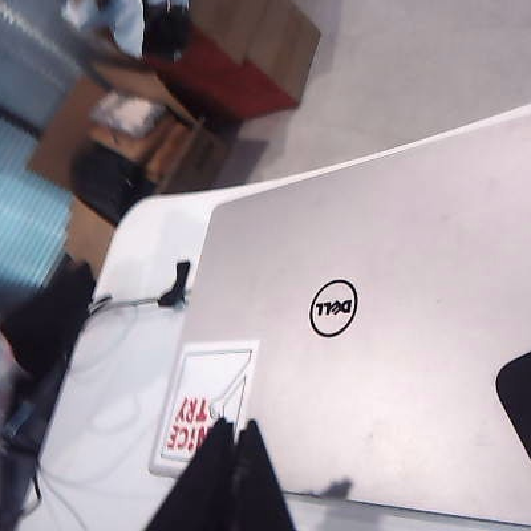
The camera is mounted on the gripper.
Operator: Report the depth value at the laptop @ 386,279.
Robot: 38.5 cm
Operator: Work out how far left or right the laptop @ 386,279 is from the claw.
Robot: right: 6.2 cm
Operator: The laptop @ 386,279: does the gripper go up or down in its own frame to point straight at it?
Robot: down
